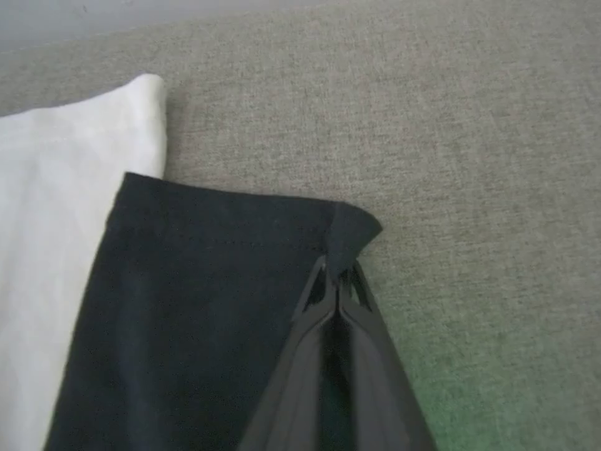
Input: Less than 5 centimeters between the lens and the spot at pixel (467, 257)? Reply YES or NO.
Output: NO
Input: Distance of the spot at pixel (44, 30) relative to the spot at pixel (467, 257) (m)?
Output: 0.354 meters
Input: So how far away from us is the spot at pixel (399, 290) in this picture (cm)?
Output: 10.5 centimeters
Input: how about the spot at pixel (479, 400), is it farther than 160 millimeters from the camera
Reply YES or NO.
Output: NO
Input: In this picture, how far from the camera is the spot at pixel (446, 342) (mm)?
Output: 100 millimeters
